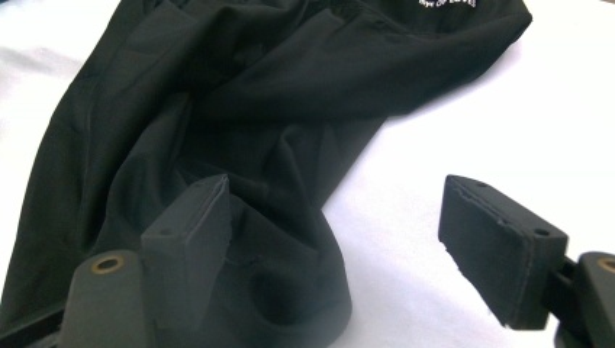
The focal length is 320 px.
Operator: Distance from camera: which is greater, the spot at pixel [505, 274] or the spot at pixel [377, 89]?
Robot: The spot at pixel [377, 89] sits farther back.
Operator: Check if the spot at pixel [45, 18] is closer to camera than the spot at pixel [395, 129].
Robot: No.
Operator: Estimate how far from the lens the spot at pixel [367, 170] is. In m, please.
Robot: Maybe 0.165 m.
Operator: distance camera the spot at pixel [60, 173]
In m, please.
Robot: About 0.161 m.
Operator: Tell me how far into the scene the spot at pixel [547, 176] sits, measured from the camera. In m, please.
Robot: The depth is 0.167 m.
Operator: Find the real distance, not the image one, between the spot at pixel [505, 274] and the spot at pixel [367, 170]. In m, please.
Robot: Around 0.099 m.
